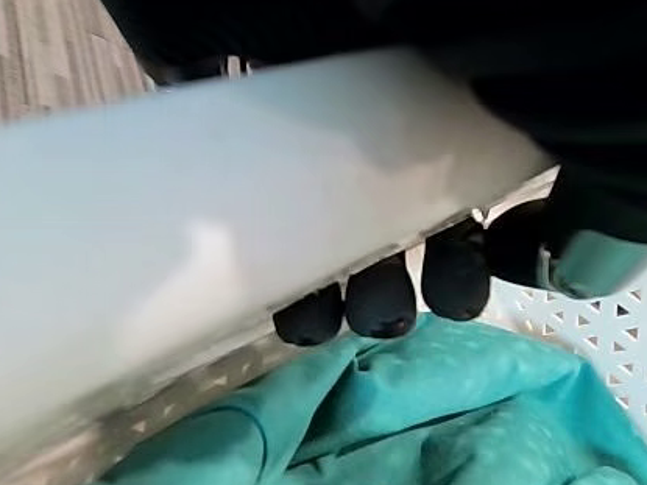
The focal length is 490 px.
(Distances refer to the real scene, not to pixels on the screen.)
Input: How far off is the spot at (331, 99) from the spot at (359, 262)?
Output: About 23 millimeters, straight-line.
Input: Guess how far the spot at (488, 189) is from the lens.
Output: Approximately 82 millimeters.
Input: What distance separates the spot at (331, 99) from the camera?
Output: Estimated at 65 millimeters.
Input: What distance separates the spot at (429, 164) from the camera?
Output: Around 71 millimeters.
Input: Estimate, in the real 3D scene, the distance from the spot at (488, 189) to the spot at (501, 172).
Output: About 3 millimeters, straight-line.
